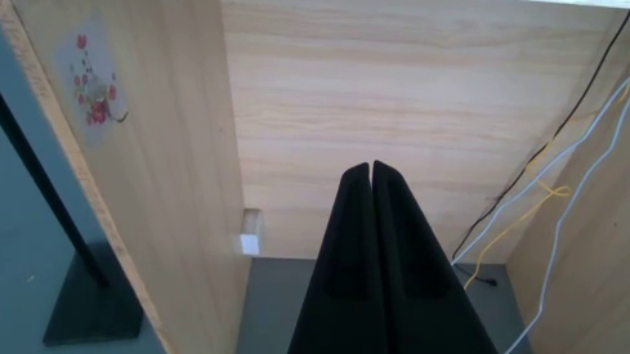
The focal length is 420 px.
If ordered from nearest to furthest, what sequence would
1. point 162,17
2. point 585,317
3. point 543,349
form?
point 162,17 → point 585,317 → point 543,349

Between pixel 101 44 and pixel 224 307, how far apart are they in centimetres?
60.5

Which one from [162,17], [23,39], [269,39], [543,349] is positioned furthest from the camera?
[543,349]

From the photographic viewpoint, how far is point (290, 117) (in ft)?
2.790

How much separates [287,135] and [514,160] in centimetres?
49.6

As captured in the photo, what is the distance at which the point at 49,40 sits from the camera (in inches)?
11.66

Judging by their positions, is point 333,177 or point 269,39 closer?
point 269,39

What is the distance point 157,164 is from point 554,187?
870mm

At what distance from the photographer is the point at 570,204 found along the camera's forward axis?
90.8 centimetres

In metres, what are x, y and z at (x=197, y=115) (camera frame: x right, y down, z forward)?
(-0.168, -0.086, 0.618)

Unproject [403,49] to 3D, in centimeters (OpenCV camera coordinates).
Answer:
(15.3, -22.3, 75.6)

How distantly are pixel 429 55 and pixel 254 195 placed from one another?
19.27 inches

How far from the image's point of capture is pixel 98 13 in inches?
13.90

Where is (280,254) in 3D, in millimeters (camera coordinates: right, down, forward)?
(-98, 211, 1151)

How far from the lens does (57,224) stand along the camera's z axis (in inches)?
44.67

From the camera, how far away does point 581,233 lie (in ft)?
2.839

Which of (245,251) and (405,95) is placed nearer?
(405,95)

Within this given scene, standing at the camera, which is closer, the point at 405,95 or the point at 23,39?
the point at 23,39

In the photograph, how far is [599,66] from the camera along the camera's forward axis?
0.758 metres

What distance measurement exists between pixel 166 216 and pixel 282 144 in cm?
41.4

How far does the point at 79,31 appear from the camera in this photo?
1.077 feet

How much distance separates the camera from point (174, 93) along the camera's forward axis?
0.524 meters

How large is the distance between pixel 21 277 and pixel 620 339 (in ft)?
4.251
